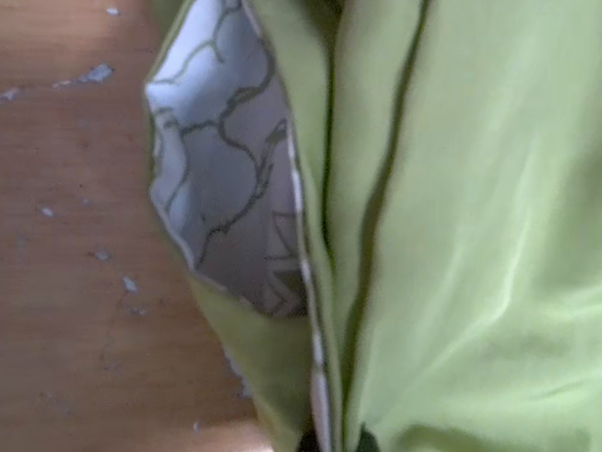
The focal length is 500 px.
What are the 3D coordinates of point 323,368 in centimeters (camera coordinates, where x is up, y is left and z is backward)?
(-2.3, -0.4, -8.8)

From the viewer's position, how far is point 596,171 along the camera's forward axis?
0.094 m

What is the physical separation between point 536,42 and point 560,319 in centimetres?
5.3

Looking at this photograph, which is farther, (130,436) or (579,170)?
(130,436)

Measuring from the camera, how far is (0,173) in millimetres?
113

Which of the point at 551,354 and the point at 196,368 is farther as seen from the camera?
the point at 196,368

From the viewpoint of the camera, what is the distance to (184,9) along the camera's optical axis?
0.340ft

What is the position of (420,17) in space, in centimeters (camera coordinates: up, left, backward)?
(3.7, -2.3, -8.9)

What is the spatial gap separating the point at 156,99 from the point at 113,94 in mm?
13

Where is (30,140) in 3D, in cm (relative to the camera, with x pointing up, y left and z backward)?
(1.8, 5.9, -11.2)

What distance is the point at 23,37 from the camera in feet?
0.358

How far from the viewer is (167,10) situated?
0.109 metres

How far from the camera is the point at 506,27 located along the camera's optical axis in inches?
3.44

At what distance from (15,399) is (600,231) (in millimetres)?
130

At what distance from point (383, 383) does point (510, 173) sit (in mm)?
49

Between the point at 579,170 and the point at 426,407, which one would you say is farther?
the point at 426,407

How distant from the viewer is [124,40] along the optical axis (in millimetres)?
111

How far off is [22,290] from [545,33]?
0.399ft

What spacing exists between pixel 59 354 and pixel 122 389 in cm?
1.6

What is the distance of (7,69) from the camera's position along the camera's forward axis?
4.32 inches

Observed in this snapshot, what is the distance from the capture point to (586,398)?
0.363 ft
